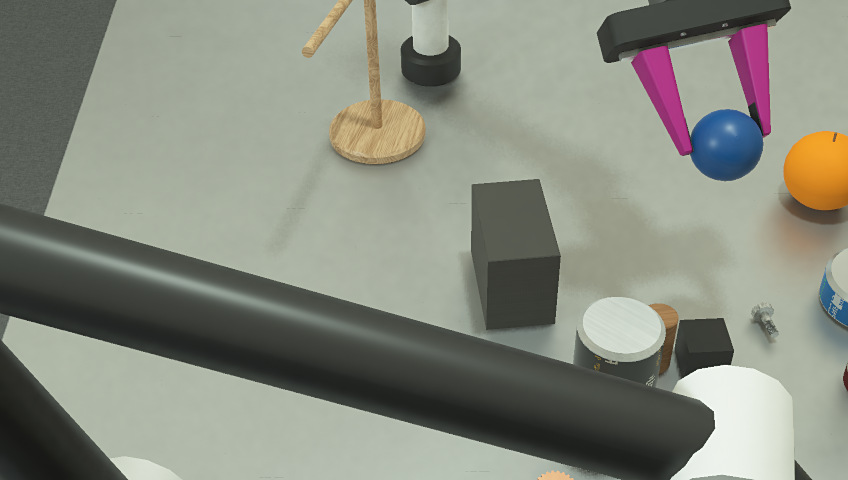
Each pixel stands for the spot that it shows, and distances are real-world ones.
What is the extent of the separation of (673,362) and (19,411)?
0.579 metres

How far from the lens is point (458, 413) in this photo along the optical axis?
0.554 metres

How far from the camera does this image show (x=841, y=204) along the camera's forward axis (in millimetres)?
1098

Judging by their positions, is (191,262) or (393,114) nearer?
(191,262)

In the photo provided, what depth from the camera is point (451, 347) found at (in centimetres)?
55.7

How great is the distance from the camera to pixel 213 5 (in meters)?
1.440

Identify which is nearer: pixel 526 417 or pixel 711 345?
pixel 526 417

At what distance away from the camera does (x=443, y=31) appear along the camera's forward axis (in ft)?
4.165

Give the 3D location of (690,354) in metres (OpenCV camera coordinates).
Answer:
(0.221, 0.095, 0.945)

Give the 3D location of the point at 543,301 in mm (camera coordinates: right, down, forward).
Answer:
(105, 54, 1000)

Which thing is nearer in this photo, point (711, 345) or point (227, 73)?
point (711, 345)

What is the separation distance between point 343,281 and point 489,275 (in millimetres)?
163

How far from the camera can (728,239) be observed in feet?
3.607

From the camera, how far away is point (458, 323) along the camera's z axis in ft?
3.362

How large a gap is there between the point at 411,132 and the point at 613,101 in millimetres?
235

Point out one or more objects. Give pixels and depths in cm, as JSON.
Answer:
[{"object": "ball", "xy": [726, 145], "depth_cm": 87.2}, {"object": "bolt", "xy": [765, 316], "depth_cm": 100.5}]

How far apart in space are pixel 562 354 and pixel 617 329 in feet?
0.495

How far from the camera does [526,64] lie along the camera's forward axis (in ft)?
4.357
